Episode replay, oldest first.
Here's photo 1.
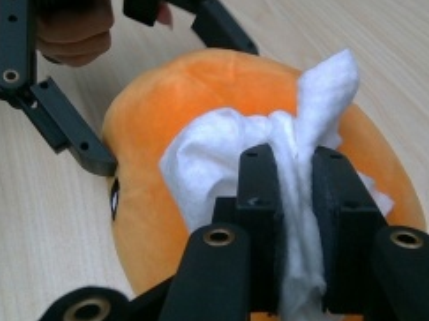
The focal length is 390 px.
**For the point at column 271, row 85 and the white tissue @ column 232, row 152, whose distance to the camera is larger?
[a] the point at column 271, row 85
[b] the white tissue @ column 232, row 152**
[a]

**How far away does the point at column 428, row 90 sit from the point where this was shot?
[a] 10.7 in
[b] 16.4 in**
[a]

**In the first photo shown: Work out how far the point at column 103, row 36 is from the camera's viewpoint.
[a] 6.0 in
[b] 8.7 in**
[b]

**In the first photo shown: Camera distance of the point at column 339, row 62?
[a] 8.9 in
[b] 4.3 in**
[b]

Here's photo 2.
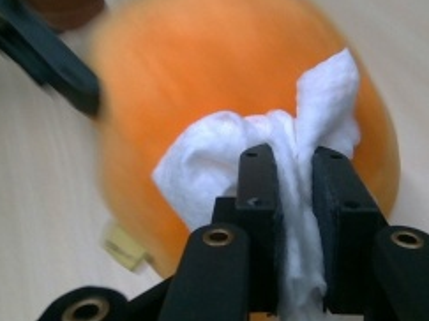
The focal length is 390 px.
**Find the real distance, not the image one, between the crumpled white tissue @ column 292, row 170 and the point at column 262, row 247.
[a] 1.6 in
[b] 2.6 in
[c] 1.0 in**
[c]

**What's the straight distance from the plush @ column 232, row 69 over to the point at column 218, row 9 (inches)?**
0.8 in

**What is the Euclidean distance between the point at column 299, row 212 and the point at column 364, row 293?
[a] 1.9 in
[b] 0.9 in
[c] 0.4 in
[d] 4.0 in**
[b]

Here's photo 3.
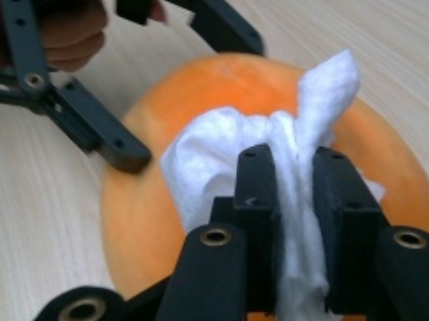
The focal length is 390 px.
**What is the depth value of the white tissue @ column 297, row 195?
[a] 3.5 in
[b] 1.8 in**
[a]

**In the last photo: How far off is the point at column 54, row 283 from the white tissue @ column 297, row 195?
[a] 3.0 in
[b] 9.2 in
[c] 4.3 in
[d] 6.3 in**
[d]

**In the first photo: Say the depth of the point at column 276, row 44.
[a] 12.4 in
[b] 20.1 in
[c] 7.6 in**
[a]

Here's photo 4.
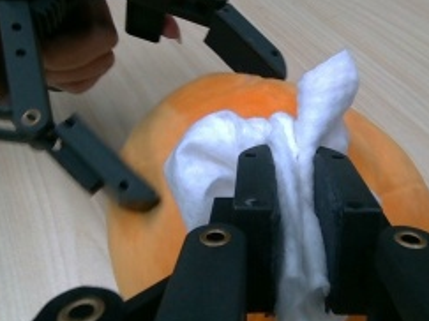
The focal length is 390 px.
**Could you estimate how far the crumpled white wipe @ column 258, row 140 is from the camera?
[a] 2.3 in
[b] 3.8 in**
[b]

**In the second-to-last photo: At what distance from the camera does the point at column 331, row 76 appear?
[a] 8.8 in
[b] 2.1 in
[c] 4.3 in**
[c]

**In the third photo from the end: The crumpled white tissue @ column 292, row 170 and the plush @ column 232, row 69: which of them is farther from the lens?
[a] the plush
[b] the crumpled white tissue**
[a]

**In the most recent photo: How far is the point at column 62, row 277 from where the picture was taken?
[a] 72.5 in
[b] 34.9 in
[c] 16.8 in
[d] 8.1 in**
[d]

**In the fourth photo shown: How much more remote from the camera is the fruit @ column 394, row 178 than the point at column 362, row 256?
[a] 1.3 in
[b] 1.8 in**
[b]

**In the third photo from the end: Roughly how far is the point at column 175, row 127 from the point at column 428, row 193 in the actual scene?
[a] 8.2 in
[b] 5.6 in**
[b]

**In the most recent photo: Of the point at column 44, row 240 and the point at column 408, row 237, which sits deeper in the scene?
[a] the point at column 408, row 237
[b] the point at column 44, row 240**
[b]

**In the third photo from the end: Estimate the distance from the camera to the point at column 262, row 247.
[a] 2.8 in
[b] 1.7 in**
[a]

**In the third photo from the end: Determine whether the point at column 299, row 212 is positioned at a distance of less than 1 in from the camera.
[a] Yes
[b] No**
[b]

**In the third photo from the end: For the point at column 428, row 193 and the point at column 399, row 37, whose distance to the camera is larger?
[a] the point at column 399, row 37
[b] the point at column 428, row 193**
[a]

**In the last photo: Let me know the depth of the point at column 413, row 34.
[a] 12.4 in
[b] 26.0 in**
[a]

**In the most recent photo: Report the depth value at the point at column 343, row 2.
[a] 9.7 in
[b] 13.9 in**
[b]

